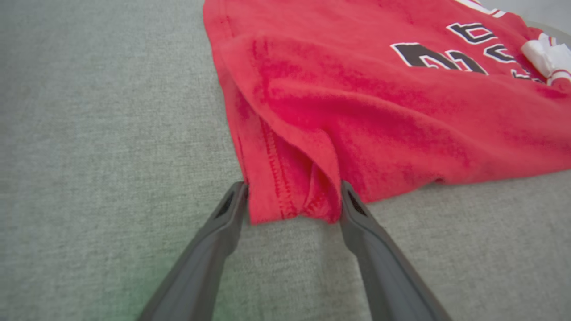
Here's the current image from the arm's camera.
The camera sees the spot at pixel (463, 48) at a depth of 19 cm.
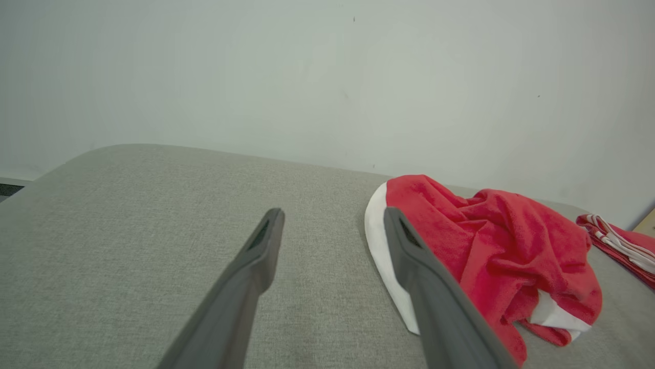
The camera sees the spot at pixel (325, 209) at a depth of 30 cm.
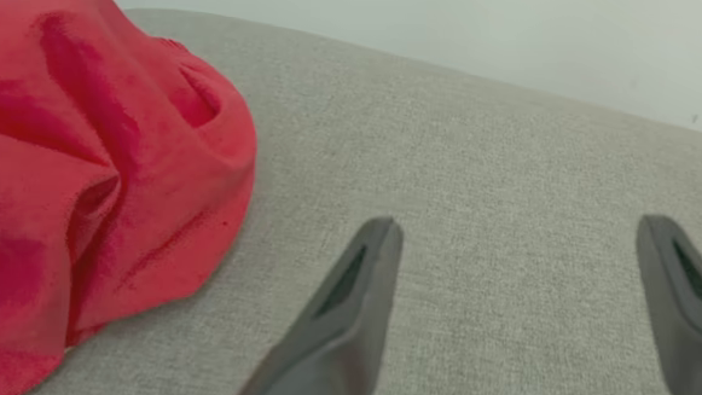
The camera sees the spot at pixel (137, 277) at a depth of 20 cm.
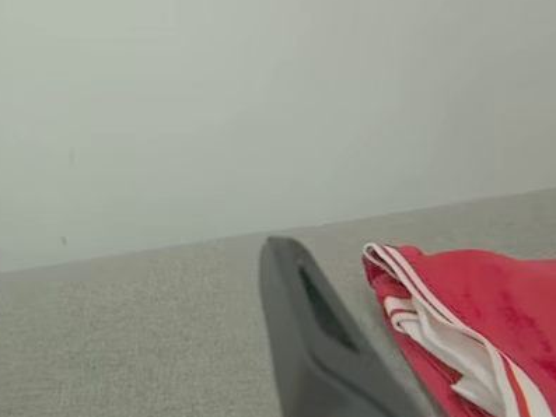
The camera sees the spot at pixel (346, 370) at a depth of 9 cm.
